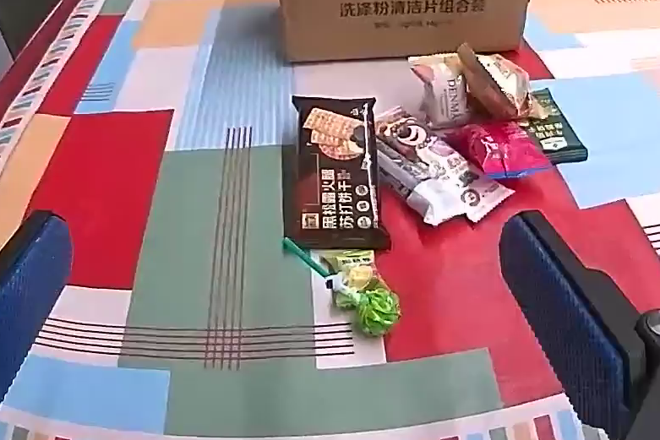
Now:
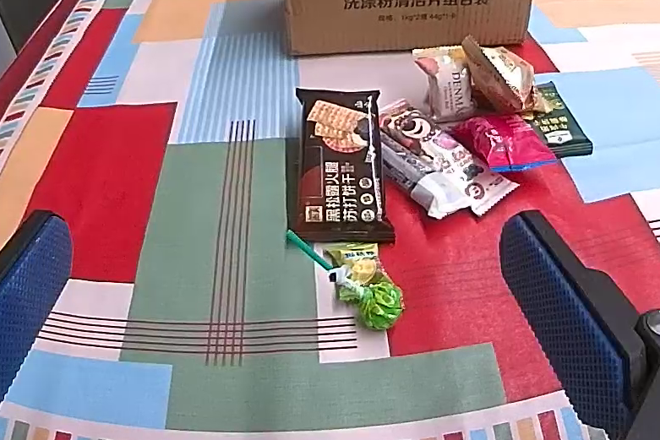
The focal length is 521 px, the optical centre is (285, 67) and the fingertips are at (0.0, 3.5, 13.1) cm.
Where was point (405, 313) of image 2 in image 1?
[402, 319]
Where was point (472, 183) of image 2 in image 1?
[468, 190]
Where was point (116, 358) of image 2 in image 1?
[114, 363]
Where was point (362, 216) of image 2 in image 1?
[359, 223]
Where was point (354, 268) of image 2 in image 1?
[351, 274]
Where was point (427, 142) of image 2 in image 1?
[422, 149]
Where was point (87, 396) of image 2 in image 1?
[85, 401]
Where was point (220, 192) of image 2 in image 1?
[217, 198]
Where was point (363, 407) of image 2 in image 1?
[360, 412]
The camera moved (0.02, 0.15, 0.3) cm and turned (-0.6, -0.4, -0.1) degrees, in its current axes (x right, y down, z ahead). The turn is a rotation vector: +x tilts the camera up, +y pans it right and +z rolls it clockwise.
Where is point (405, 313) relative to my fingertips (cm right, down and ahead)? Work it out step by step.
Same point in image 1: (402, 319)
Lens distortion: too large to triangulate
Depth by eye ≈ 25.7 cm
Right of the camera ≈ 6.6 cm
Down from the camera ≈ 13.5 cm
Offset = (right, down, depth) − fingertips = (6.6, 13.5, 25.7) − (0.0, 3.5, 13.1) = (6.6, 10.0, 12.6) cm
Between the fingers? no
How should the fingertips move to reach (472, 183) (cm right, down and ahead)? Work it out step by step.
Same point in image 1: (468, 190)
Lens distortion: too large to triangulate
Depth by eye ≈ 32.2 cm
Right of the camera ≈ 12.4 cm
Down from the camera ≈ 7.7 cm
Offset = (right, down, depth) − fingertips = (12.4, 7.7, 32.2) − (0.0, 3.5, 13.1) = (12.4, 4.2, 19.1) cm
Between the fingers? no
